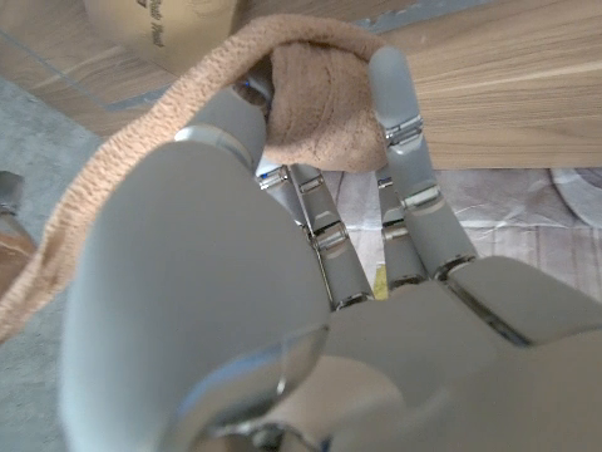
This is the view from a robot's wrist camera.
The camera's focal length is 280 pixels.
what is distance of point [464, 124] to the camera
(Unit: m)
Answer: 0.378
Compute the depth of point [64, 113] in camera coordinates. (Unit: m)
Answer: 0.790
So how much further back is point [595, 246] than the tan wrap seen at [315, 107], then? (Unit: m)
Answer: 0.209
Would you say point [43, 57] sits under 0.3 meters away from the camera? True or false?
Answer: false
